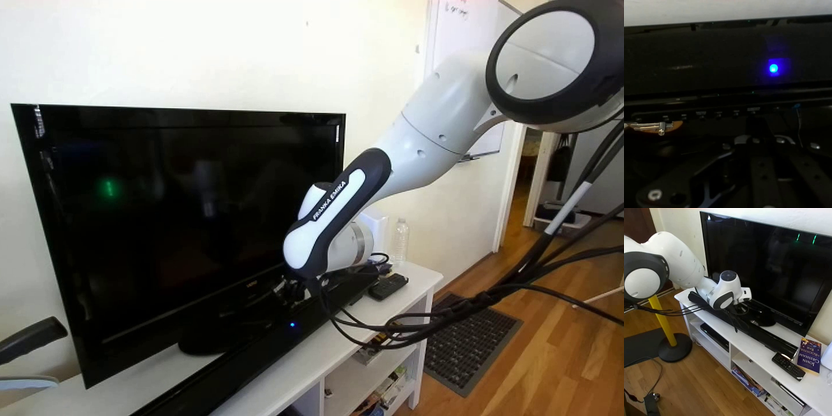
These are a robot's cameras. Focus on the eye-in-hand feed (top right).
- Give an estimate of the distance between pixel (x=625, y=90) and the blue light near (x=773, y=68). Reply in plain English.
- Pixel (x=625, y=90) and the blue light near (x=773, y=68) are 10.7 centimetres apart.
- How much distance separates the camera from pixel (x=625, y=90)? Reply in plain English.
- The range from the camera to pixel (x=625, y=90) is 14.5 centimetres.
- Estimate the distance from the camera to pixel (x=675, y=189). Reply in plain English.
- The distance between the camera and pixel (x=675, y=189) comes out to 8.7 centimetres.
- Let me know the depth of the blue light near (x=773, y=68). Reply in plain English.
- The camera is separated from the blue light near (x=773, y=68) by 15.7 centimetres.
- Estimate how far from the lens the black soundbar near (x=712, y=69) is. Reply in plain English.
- The scene depth at the black soundbar near (x=712, y=69) is 15.4 centimetres.
